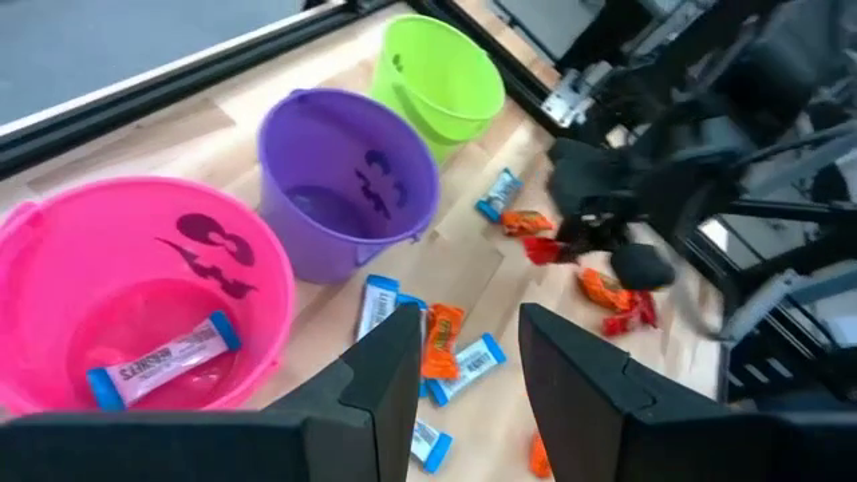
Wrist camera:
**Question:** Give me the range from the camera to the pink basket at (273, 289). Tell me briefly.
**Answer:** Somewhere near 28.6 cm.

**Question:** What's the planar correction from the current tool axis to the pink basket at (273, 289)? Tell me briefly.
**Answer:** It's 11.6 cm left and 7.0 cm down.

